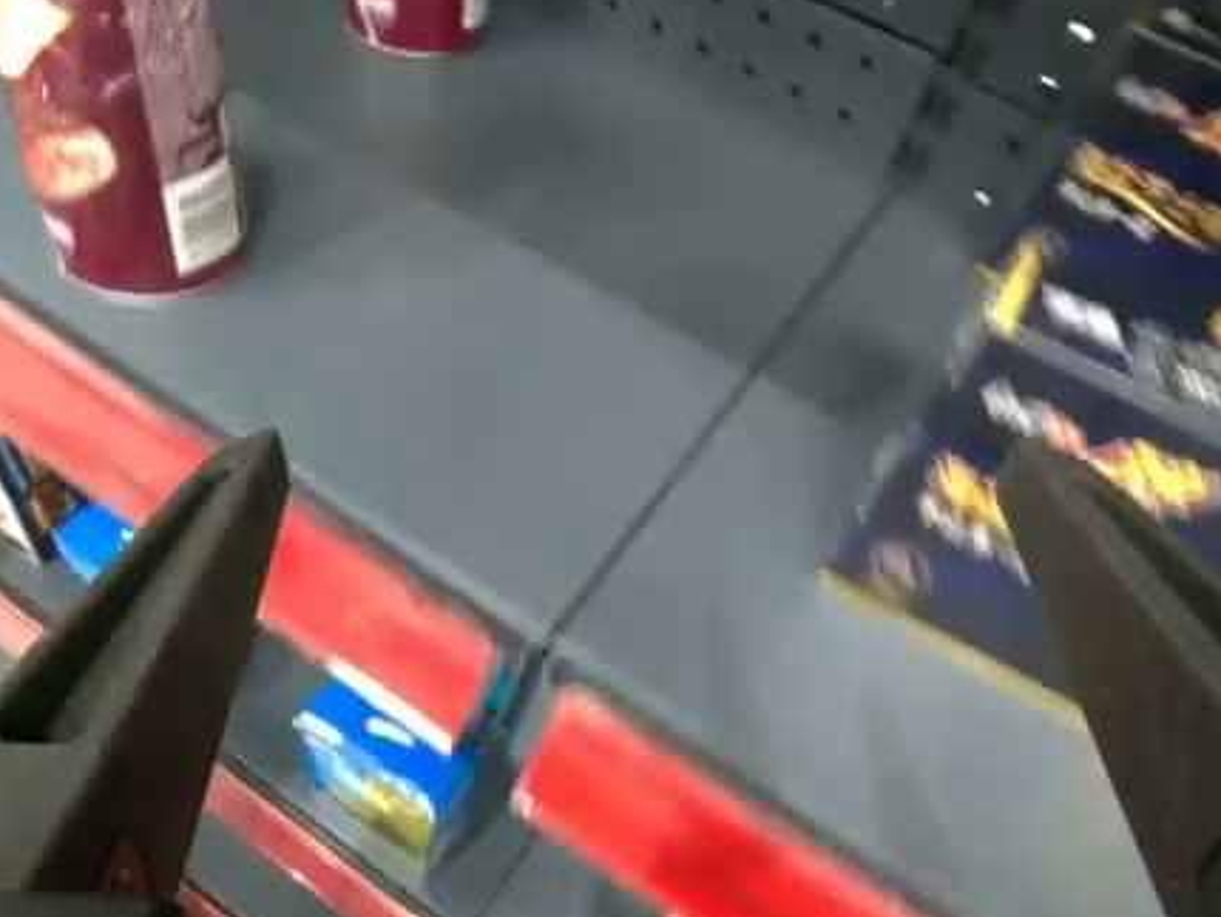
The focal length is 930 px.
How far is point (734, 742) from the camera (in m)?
0.243
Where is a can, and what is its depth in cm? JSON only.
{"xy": [106, 49], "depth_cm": 23.7}
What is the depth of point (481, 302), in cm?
32.2
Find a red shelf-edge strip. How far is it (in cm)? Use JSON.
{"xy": [609, 793], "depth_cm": 25.1}
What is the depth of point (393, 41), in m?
0.396
